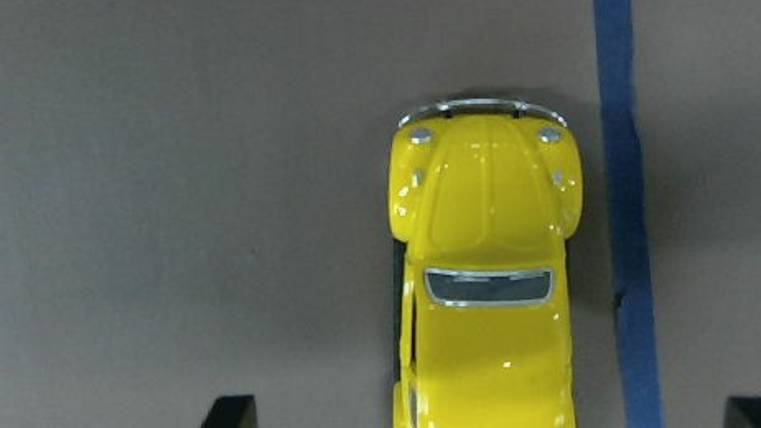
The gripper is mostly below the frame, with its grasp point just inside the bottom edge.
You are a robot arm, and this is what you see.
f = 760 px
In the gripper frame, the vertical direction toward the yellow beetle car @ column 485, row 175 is up.
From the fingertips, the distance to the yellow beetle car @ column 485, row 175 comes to 53 mm.
